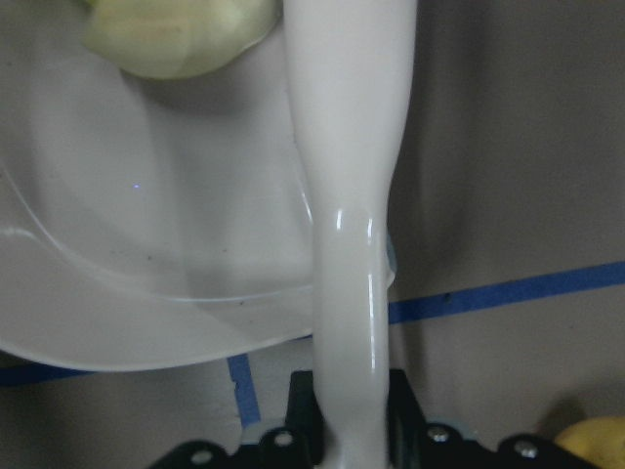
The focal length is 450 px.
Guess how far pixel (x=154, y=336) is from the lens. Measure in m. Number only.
0.180
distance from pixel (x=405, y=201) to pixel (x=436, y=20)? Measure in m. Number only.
0.074
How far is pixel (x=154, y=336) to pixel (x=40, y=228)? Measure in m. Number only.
0.069
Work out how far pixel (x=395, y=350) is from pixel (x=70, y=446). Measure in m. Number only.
0.166
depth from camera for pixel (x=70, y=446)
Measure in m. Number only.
0.221
